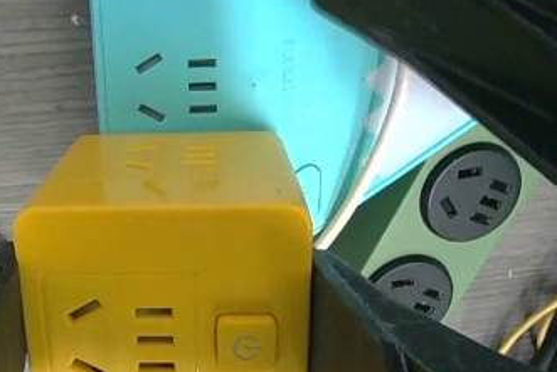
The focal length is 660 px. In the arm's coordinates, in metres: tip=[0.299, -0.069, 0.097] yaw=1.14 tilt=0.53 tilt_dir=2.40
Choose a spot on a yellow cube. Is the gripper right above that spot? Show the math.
Yellow cube: at (164, 246)
Where the gripper would land: (166, 256)
Offset right in the picture: about -0.003 m
Offset up in the picture: about 0.012 m
Picture right, in the arm's axes = (cos(yaw), sin(yaw)) = (cos(1.14), sin(1.14)) = (0.418, 0.909)
Picture up, in the arm's axes = (-sin(yaw), cos(yaw)) = (-0.909, 0.418)
Move = offset right * picture right + offset up * picture up = -0.003 * (0.418, 0.909) + 0.012 * (-0.909, 0.418) = (-0.012, 0.002) m
Target = tip + move = (0.299, -0.069) + (-0.012, 0.002) = (0.287, -0.067) m
Length of the move = sqrt((-0.012)^2 + 0.002^2) = 0.012 m
Lined up (within 0.02 m)? 0.012 < 0.02, so yes
